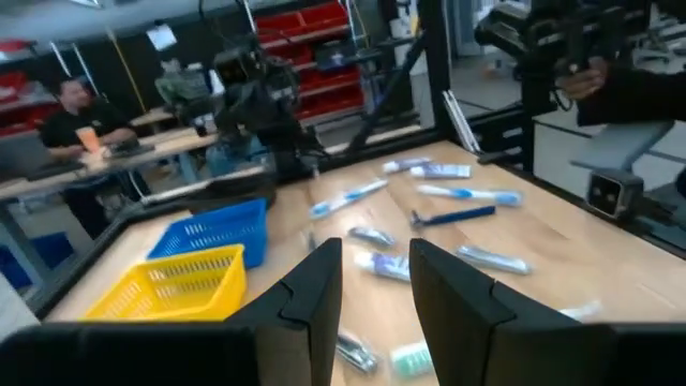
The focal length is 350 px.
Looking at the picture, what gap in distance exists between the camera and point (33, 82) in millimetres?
3023

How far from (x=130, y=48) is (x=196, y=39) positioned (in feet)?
2.13

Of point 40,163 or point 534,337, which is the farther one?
point 40,163

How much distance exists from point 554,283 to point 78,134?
2656mm

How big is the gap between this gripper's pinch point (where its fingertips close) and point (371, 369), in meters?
0.22

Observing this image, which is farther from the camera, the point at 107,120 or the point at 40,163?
the point at 107,120

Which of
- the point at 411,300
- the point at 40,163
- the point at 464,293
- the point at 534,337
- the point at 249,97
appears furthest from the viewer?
the point at 40,163

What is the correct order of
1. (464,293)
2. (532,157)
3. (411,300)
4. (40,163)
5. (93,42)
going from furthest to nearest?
(93,42) → (40,163) → (532,157) → (411,300) → (464,293)

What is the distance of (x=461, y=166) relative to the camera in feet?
1.98

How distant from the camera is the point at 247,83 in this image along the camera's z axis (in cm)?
54.9

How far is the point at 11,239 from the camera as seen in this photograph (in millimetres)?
2350

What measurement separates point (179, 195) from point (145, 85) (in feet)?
11.42

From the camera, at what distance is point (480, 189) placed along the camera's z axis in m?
0.53

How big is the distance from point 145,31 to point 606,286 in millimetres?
4325

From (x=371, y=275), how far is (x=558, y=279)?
19.1 cm

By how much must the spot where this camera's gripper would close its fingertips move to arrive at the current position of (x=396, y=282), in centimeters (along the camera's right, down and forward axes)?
(4.5, 7.6, 27.4)

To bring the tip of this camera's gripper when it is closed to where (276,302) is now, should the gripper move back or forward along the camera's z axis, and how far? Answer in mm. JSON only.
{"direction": "back", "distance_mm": 43}

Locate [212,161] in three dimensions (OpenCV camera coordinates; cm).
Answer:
(-84.9, -22.1, 220.8)

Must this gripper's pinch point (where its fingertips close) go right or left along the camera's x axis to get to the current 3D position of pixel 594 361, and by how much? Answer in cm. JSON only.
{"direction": "right", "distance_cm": 1.6}

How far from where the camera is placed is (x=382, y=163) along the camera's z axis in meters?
0.74

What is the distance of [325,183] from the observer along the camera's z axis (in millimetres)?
699

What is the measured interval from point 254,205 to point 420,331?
1.065ft

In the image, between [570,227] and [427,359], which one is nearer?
[427,359]

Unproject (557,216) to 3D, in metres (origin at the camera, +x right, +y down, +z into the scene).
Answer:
(0.262, 0.025, 0.426)

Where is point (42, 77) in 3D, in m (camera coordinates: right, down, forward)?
(-2.900, -1.130, 3.279)

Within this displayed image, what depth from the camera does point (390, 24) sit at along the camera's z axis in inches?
147.13

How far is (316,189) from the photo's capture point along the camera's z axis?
2.248 ft
